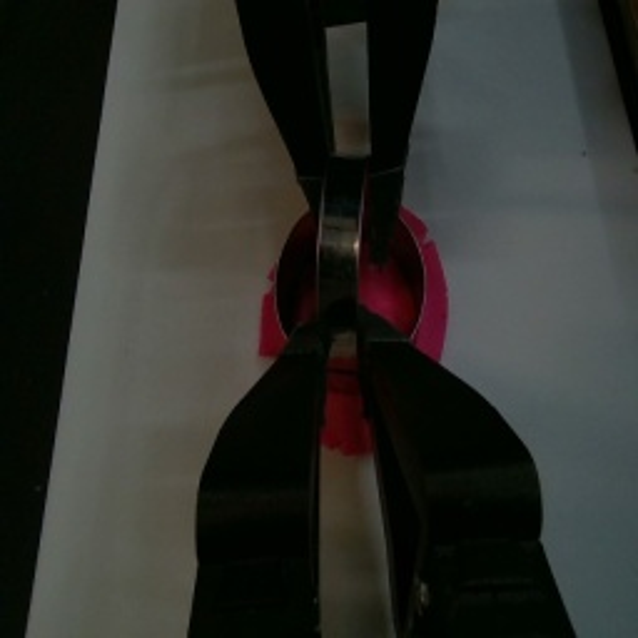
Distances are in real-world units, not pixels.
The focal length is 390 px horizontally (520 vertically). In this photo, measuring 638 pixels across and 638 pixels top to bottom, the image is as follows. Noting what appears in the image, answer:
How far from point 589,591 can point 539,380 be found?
0.183ft

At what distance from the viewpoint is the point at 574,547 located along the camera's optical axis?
13.5 centimetres

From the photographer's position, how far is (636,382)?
0.472 ft

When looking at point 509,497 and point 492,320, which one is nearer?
point 509,497

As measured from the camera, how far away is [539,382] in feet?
0.481

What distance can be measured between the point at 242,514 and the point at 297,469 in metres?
0.012

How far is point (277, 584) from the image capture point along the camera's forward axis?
6.7 cm

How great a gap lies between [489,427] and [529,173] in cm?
11.1

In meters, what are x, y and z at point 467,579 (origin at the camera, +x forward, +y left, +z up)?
(0.066, -0.026, -0.033)

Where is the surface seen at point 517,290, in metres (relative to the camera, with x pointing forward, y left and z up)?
(0.152, -0.078, 0.009)

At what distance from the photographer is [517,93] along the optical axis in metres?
0.164

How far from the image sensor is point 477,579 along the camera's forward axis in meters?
0.066

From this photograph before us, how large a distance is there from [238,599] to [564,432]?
0.131 meters

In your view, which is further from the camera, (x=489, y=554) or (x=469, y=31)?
(x=469, y=31)

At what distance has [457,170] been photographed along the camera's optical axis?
0.161m

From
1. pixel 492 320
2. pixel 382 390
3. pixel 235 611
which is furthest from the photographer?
pixel 492 320

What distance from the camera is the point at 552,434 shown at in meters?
0.143

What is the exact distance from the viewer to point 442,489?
71mm

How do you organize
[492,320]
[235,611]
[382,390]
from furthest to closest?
[492,320] > [382,390] > [235,611]

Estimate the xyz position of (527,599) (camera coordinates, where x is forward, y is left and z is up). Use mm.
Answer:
(64, -35, -35)

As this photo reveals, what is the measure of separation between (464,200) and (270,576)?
0.133 m

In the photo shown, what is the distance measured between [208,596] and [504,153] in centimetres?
16.0
